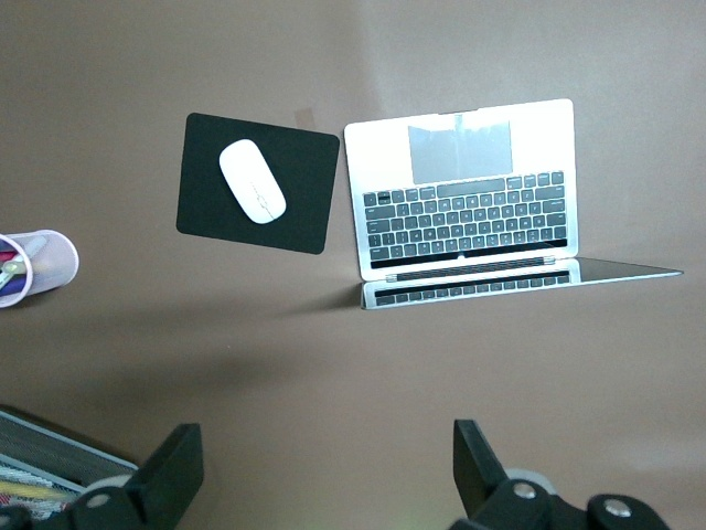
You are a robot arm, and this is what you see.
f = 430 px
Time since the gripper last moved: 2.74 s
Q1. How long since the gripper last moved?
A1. 2.74 s

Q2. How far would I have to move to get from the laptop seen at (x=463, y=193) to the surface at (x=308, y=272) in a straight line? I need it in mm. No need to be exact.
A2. 237 millimeters

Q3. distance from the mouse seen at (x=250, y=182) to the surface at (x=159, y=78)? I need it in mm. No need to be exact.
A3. 183 millimeters

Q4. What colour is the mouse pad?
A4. The mouse pad is black.

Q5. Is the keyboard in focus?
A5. Yes, the keyboard looks reasonably sharp, with its separate keys visible.

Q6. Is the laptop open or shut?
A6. The laptop is open.

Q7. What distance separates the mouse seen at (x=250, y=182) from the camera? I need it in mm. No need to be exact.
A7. 556 millimeters

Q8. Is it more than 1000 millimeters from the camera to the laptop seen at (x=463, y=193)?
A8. No

